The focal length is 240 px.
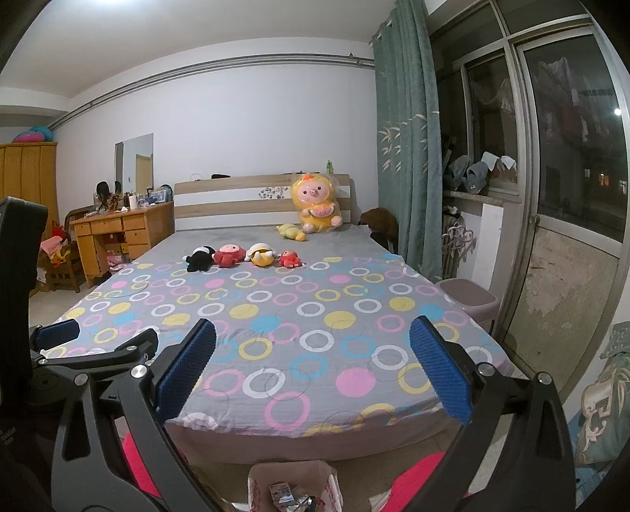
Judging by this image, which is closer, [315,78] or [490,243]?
[490,243]

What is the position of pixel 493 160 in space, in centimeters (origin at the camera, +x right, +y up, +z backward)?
(113.0, 58.8, -115.7)

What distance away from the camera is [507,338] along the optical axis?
1076 millimetres

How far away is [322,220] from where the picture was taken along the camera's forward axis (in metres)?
2.038

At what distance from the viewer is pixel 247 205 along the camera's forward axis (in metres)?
2.258

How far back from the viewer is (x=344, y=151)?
2.275 meters

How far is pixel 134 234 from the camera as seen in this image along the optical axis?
1.772 meters

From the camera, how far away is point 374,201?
95.60 inches

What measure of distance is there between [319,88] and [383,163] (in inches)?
40.26

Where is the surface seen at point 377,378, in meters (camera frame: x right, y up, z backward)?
(0.155, -0.319, -0.546)

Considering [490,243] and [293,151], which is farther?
[293,151]

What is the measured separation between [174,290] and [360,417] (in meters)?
0.979

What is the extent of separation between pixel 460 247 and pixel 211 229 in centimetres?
217.4

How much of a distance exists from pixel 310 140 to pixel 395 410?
7.604 feet

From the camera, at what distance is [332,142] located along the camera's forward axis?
224.1cm

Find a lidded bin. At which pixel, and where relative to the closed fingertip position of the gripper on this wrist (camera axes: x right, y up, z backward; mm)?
(469,303), offset (650, -181, -741)

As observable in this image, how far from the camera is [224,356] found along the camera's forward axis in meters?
0.622

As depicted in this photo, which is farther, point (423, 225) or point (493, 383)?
point (423, 225)
